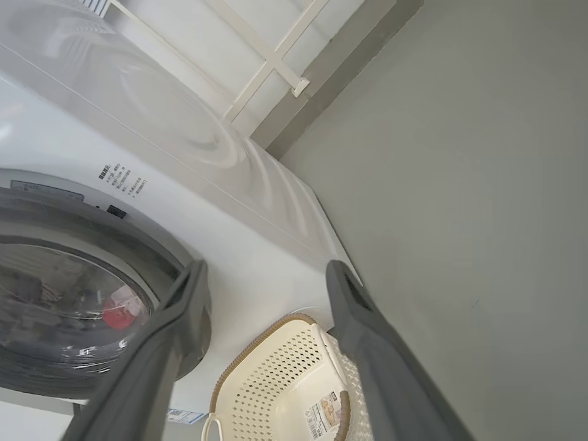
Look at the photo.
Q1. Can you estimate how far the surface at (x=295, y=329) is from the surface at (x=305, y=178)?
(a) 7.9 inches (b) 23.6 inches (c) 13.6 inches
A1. (b)

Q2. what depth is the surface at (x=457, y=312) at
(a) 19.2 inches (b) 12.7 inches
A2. (a)

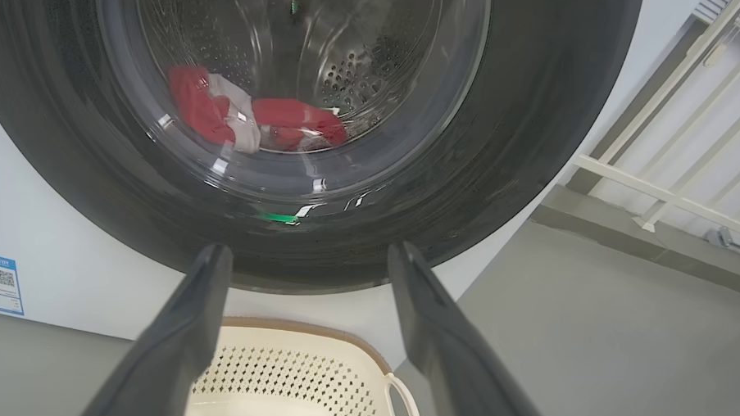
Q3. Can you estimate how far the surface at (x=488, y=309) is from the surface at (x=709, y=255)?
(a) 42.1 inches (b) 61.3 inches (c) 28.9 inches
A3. (a)

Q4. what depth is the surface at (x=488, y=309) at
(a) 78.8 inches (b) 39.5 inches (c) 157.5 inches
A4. (b)

